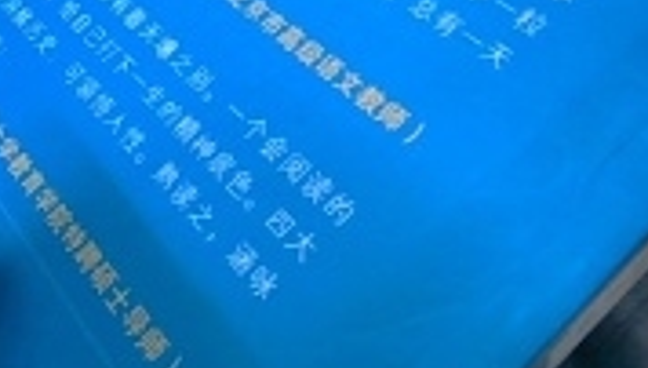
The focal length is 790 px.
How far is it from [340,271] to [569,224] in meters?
0.025

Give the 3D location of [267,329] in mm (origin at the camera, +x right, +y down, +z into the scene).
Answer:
(-5, 14, 76)

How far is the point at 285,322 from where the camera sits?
0.249 ft

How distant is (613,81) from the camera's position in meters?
0.088

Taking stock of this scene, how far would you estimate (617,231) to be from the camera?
3.15 inches

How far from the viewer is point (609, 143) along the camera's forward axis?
8.5cm

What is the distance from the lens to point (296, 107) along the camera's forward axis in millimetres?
85

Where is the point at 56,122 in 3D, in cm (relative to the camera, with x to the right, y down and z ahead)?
(-3.2, -0.7, 9.2)

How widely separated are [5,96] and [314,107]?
0.041 metres

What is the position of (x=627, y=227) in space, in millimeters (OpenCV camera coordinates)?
(29, 4, 79)

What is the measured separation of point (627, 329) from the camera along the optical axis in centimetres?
14.0

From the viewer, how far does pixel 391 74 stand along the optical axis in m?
0.090

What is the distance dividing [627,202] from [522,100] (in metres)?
0.015

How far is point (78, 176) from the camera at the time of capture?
0.289 ft

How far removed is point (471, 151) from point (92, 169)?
0.138 ft

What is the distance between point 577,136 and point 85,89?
5.7 cm

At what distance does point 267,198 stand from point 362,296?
0.046ft

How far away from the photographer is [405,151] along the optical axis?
0.285 feet
